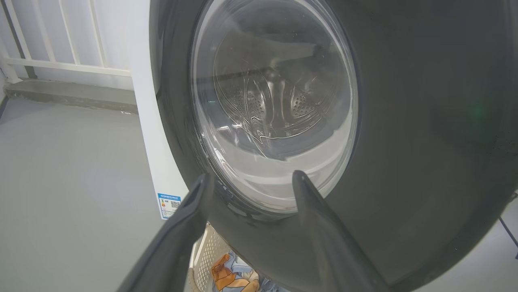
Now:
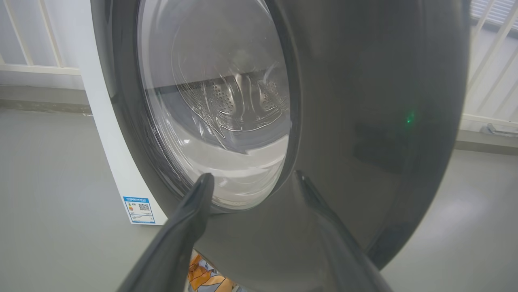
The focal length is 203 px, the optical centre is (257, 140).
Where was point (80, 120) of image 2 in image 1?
[118, 117]
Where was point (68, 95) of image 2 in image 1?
[109, 94]
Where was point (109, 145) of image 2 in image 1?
[151, 145]
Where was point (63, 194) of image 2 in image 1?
[101, 186]
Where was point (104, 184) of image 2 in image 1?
[138, 179]
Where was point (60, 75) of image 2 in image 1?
[103, 74]
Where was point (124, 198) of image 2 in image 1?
[159, 194]
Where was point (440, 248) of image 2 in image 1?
[473, 275]
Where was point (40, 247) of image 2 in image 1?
[79, 233]
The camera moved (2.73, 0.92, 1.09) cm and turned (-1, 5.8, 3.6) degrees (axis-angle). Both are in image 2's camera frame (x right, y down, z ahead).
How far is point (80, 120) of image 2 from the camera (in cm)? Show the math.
Same point in image 1: (118, 117)
Lens distortion: too large to triangulate
Depth ≈ 107.8 cm
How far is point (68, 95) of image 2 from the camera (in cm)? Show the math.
Same point in image 1: (109, 94)
Lens distortion: too large to triangulate
Depth ≈ 111.9 cm
